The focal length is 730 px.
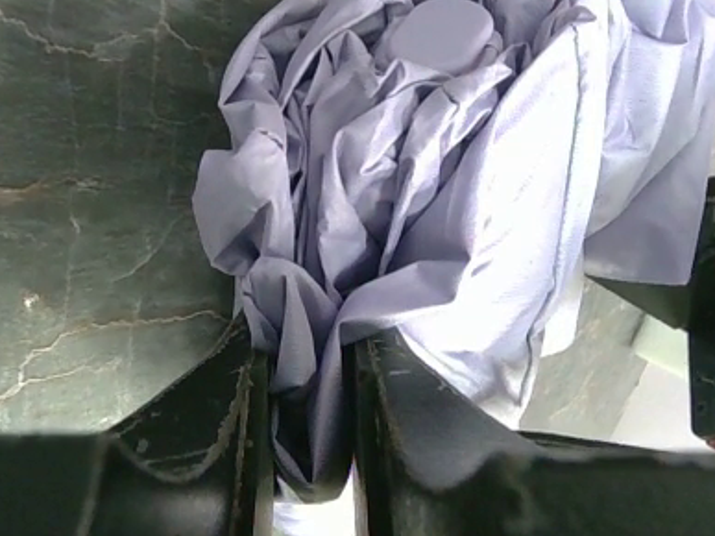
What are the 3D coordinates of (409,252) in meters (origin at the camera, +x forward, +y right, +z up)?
(0.128, 0.009, 0.003)

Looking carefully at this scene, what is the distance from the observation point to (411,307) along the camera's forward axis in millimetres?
120

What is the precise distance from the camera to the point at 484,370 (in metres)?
0.15

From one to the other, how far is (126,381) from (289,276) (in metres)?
0.07

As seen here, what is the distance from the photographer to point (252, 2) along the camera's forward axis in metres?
0.14

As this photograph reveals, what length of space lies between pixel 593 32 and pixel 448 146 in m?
0.04

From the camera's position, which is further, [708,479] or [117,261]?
[117,261]

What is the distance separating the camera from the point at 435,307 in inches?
4.81

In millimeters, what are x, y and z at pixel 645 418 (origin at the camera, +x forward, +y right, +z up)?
(809, 312, -162)

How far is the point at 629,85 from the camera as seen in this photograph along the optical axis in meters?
0.16

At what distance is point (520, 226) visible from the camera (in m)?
0.14

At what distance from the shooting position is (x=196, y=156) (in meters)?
0.15

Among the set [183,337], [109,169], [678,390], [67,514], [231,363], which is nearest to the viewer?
[67,514]

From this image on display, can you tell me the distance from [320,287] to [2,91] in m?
0.06

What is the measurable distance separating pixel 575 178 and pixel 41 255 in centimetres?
10.3

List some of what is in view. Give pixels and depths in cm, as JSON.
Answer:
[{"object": "umbrella", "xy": [462, 143], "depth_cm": 12.6}]

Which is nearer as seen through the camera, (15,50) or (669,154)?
(15,50)

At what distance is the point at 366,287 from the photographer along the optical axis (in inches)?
4.77
